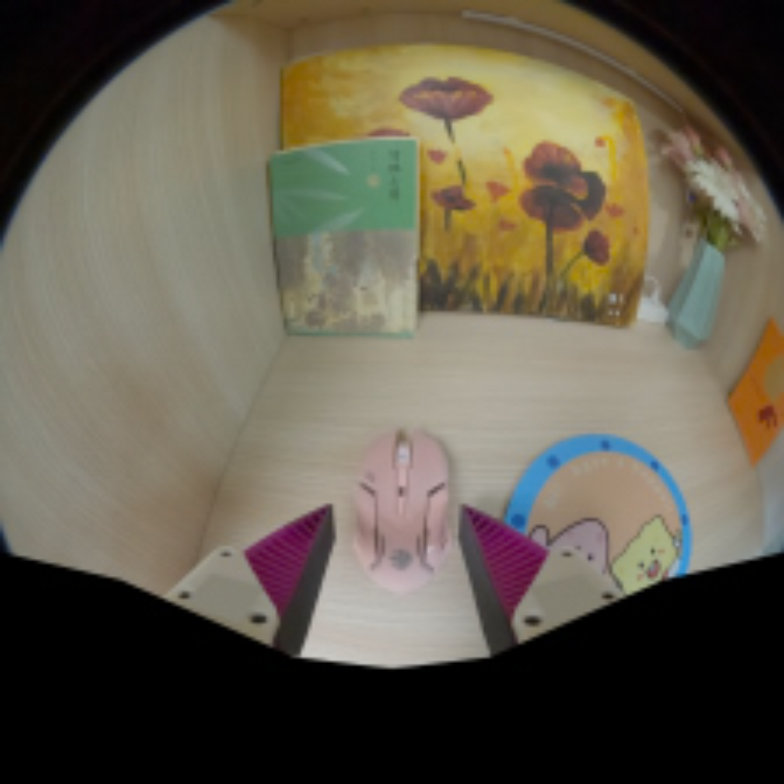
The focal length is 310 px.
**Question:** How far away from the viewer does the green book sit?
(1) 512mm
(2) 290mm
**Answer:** 2

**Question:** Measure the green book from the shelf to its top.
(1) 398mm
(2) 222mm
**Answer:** 2

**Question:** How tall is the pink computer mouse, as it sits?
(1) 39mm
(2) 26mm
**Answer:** 1

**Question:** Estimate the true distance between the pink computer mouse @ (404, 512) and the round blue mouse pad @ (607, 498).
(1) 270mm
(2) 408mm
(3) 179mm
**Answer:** 3

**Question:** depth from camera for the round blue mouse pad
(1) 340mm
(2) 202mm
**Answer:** 2

